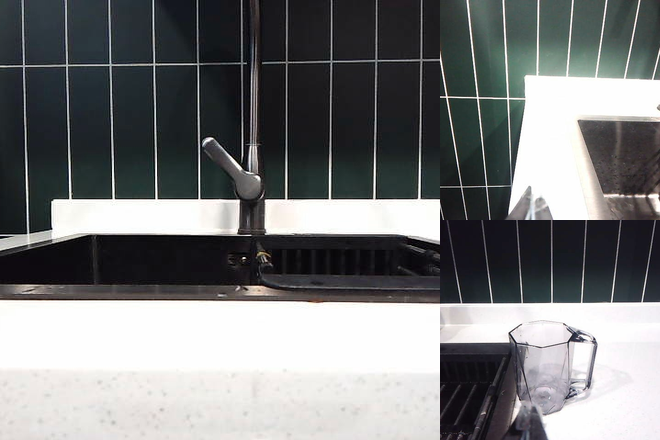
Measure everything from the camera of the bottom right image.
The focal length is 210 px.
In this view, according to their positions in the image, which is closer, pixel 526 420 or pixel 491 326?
pixel 526 420

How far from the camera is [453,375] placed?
1.373ft

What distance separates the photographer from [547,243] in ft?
1.594

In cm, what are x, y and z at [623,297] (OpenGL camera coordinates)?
(19.0, 8.5, -54.1)

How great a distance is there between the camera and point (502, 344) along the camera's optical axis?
0.436m

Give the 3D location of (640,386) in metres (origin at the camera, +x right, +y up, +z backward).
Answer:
(0.139, -0.086, -0.323)

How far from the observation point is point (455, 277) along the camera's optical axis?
51.0cm

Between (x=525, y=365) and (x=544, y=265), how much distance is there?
0.327 m

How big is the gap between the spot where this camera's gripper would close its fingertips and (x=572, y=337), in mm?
159

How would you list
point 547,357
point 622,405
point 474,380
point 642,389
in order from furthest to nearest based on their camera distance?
point 474,380 > point 642,389 > point 622,405 > point 547,357

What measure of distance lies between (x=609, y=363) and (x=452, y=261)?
0.424m

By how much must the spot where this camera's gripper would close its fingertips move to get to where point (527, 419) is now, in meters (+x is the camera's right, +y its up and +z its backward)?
(-0.018, -0.073, -0.163)

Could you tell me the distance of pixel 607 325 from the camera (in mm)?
549

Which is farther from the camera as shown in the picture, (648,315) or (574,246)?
(648,315)

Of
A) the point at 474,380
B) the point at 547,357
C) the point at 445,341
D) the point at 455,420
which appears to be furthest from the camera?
the point at 445,341

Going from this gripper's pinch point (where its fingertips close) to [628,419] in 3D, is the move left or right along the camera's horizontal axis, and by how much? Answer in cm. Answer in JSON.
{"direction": "right", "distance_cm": 10.7}

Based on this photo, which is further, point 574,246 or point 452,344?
point 574,246

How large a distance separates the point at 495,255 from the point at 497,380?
0.304m

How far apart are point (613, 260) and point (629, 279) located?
0.210 feet

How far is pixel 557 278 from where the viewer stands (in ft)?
1.700

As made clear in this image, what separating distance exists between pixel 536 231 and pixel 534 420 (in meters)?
0.471

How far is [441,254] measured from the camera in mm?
489

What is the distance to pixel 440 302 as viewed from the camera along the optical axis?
534 mm

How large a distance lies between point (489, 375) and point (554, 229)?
350mm

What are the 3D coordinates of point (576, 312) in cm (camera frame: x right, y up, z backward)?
(6.8, 4.4, -53.8)

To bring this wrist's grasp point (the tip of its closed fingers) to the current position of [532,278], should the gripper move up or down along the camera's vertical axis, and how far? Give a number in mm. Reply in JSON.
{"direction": "up", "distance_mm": 166}

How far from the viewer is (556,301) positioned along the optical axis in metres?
0.541
